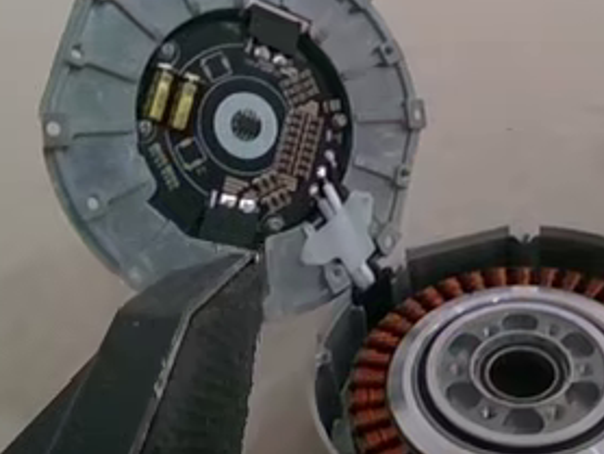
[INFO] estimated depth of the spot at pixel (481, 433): 15.0 cm.
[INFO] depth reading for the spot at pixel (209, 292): 9.0 cm.
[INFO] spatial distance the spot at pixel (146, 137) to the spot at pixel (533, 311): 8.5 cm.
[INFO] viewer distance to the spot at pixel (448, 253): 18.5 cm.
